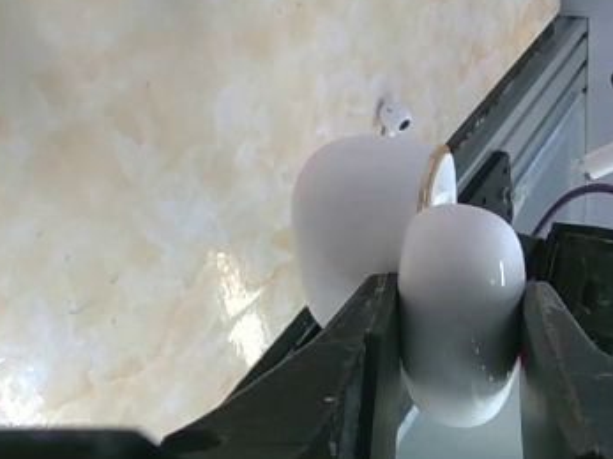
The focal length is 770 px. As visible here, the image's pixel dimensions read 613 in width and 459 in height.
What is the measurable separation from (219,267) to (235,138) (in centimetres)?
5.5

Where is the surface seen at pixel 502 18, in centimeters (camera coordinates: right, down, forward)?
(13.9, -15.0, 52.2)

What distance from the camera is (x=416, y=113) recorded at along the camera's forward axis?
0.45 meters

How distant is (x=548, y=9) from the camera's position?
59.7 centimetres

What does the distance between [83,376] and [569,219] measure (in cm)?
51.7

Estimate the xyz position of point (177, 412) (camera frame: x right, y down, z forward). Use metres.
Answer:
(-0.051, 0.075, 0.335)

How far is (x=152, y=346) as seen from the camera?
0.31m

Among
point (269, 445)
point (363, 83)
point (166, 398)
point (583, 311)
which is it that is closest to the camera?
point (269, 445)

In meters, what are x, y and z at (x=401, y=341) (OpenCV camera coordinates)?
(0.017, 0.020, 0.135)

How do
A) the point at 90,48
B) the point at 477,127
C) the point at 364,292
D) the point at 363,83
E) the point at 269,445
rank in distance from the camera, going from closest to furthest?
the point at 269,445
the point at 364,292
the point at 90,48
the point at 363,83
the point at 477,127

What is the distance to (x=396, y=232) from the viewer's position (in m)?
0.14

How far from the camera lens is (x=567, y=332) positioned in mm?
108

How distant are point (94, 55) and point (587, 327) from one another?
0.30m

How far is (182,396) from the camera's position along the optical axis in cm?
33.5

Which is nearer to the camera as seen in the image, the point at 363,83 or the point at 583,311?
the point at 363,83

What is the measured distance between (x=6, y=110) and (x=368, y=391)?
0.18 metres

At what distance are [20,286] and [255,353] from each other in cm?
13.4

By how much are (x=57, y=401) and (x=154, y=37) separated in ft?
0.42

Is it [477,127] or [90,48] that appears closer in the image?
[90,48]

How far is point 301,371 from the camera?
99 mm

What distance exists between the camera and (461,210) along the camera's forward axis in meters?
0.13

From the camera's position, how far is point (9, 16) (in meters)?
0.23

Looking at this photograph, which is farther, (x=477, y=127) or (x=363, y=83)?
(x=477, y=127)
